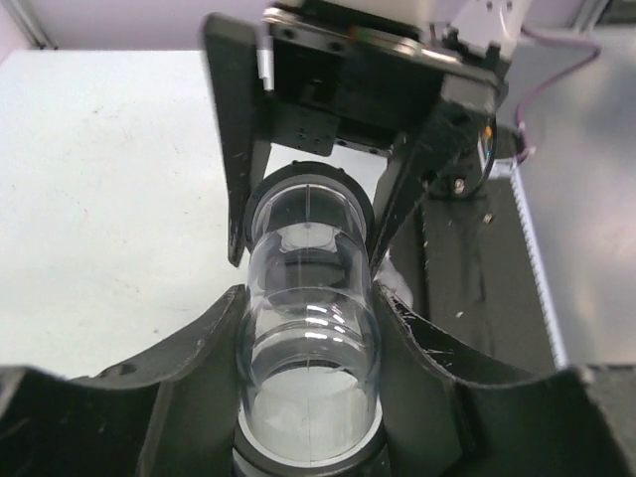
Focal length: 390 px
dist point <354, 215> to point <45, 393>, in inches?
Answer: roughly 5.6 inches
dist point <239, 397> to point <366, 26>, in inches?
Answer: roughly 5.6 inches
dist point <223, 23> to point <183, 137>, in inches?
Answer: roughly 18.4 inches
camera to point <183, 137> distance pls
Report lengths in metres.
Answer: roughly 0.575 metres
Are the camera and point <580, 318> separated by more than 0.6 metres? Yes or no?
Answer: no
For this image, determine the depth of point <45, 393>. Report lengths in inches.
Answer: roughly 1.5 inches
